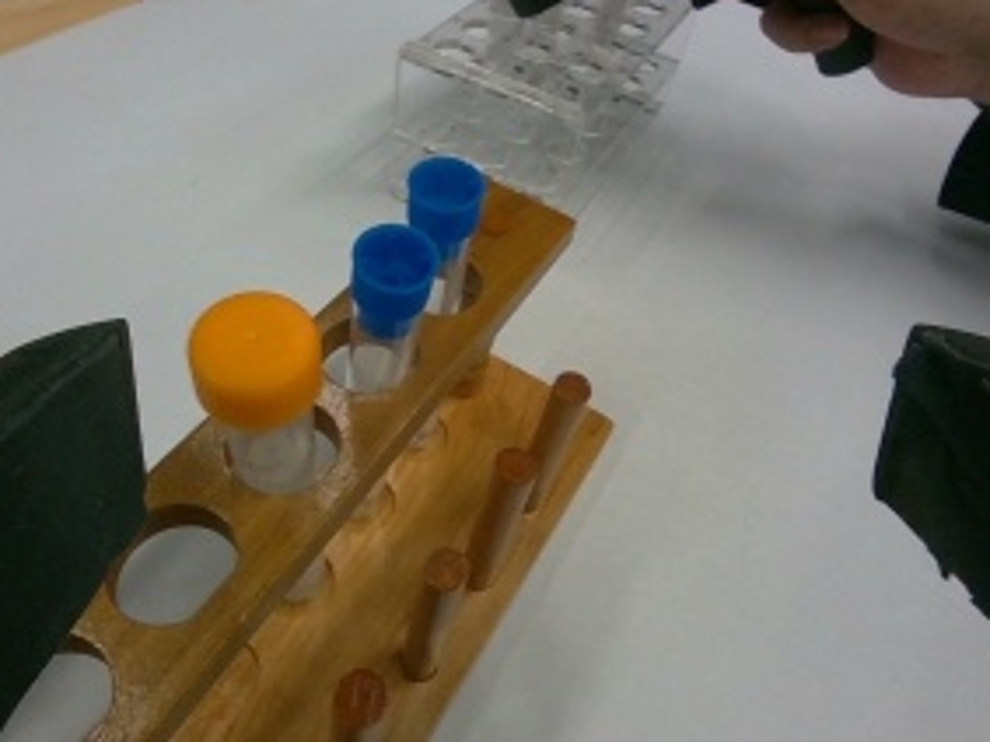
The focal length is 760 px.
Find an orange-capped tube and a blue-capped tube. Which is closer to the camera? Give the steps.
Orange-capped tube: at (253, 351), depth ≈ 11.8 cm
Blue-capped tube: at (393, 271), depth ≈ 14.2 cm
Depths: 11.8 < 14.2
Closer to the camera: orange-capped tube
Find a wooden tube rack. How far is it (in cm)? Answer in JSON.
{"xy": [243, 698], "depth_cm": 18.5}
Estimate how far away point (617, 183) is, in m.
0.372
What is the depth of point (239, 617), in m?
0.130
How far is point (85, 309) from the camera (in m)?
0.283
